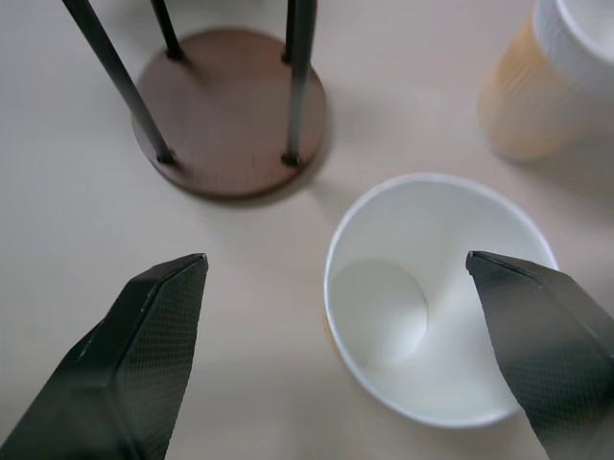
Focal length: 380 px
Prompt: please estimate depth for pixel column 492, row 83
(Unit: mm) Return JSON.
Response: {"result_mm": 206}

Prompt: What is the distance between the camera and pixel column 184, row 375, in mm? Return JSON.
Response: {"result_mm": 83}

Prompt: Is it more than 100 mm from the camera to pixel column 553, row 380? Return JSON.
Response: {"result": false}

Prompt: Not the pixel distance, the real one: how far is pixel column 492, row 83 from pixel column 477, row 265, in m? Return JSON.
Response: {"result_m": 0.152}

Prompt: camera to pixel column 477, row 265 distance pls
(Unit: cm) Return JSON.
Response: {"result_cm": 9.8}

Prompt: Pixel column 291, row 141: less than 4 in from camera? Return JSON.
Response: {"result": false}

